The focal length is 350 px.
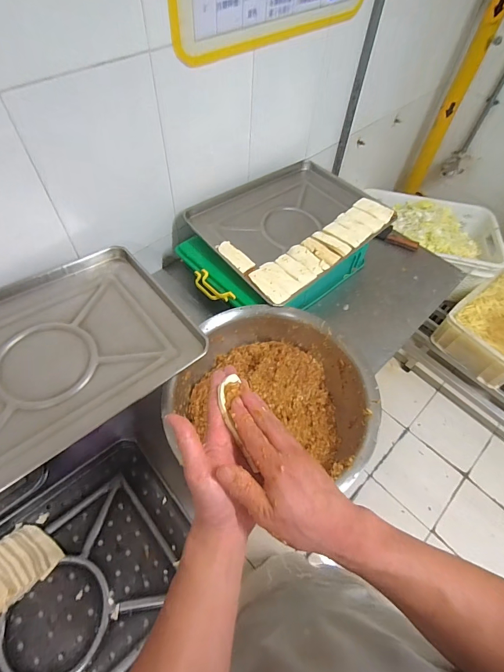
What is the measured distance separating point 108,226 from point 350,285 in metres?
0.74

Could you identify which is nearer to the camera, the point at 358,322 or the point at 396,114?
the point at 358,322

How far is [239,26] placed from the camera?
807 mm

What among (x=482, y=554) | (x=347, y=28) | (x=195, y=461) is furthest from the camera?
(x=482, y=554)

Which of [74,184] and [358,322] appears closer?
[74,184]

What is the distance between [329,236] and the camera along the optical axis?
1.06 m

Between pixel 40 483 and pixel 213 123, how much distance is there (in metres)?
0.95

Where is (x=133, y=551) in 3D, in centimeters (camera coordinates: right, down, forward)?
(-24.2, 44.1, 72.2)

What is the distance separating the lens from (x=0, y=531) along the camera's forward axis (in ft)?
2.33

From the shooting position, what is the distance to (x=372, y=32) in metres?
1.10

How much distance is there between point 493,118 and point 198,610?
2270 millimetres

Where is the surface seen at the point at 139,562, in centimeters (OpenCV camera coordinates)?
(-22.7, 45.7, 71.3)

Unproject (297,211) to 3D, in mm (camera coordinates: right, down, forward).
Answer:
(144, -398, 1128)

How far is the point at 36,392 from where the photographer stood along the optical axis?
68.9 centimetres

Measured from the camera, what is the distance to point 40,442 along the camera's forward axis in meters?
0.65

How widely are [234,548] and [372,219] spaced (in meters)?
1.02

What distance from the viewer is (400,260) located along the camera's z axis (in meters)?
1.23

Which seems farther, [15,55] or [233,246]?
[233,246]

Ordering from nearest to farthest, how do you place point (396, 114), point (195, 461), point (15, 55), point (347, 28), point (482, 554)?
point (195, 461)
point (15, 55)
point (347, 28)
point (482, 554)
point (396, 114)

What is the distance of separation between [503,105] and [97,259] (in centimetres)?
197.9

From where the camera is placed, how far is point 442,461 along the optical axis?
1603 mm

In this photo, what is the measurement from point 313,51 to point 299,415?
40.85 inches

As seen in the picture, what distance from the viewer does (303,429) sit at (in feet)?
2.71
